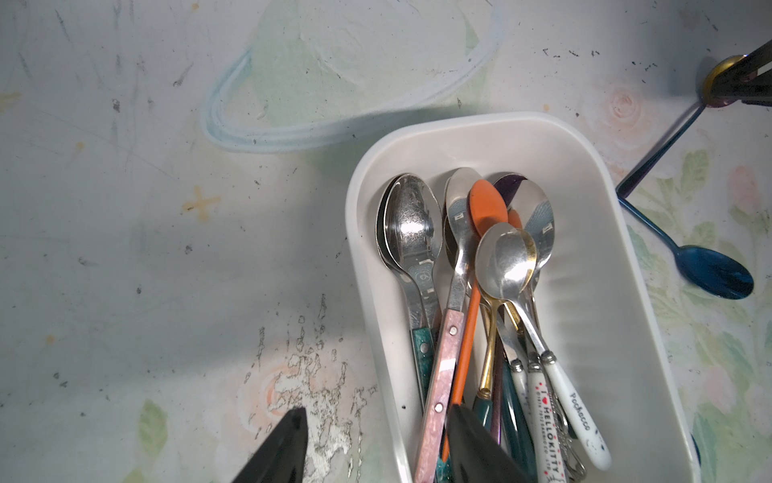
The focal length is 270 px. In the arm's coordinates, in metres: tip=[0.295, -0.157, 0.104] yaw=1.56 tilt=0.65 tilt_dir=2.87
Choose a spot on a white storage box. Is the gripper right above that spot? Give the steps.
White storage box: at (606, 318)
Going straight down, the gripper lands at: (352, 358)
Offset right in the image ≈ 0.168 m
Offset up in the image ≈ 0.024 m
Image right, in the arm's axes = (cos(yaw), sin(yaw)) = (cos(1.56), sin(1.56)) = (0.011, 1.000)
Image up, in the arm's axes = (-sin(yaw), cos(yaw)) = (-1.000, 0.011)
Move = offset right * image right + offset up * image up = 0.168 * (0.011, 1.000) + 0.024 * (-1.000, 0.011) = (-0.022, 0.168) m
Target = tip + move = (0.295, -0.157) + (-0.022, 0.168) = (0.273, 0.011) m
Distance to move = sqrt((-0.022)^2 + 0.168^2) = 0.169 m
Lined up (within 0.02 m)? 0.169 >= 0.02, so no
